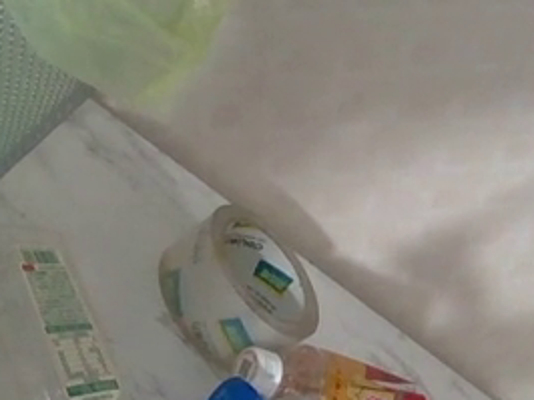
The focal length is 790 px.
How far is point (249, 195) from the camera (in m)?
0.647
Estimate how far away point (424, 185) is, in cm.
64.9
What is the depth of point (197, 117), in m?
0.593
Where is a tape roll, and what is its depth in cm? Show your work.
Position in the image: (235, 292)
Edge pixels: (191, 232), (280, 347)
Size in pixels = sqrt((280 - 191)^2 + (347 - 232)^2) = 145 px
Real size ≈ 9.0 cm
Distance from the camera = focal length * real size / size in pixels = 790 * 9.0 / 145 = 49.0 cm
